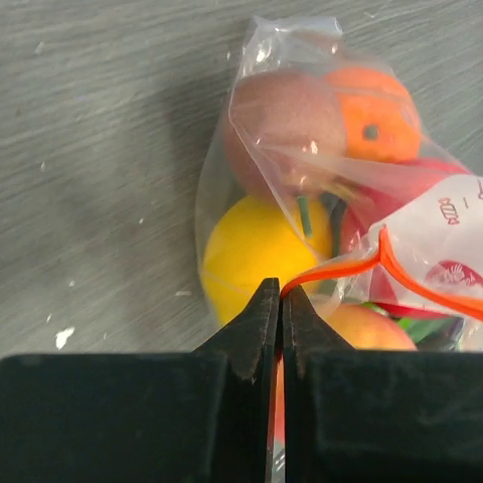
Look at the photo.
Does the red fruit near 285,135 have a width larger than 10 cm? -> no
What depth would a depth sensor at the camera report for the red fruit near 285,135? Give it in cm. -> 17.1 cm
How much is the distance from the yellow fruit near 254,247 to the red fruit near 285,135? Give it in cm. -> 5.3 cm
